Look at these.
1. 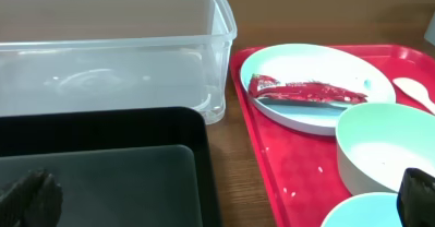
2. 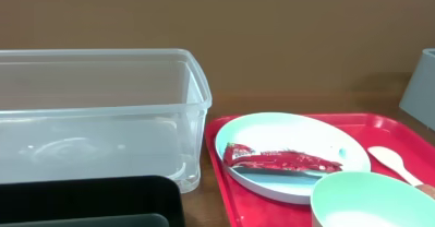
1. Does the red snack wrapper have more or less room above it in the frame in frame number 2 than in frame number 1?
more
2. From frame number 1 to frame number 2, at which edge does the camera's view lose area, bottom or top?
bottom
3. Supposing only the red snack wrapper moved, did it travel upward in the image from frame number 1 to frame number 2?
no
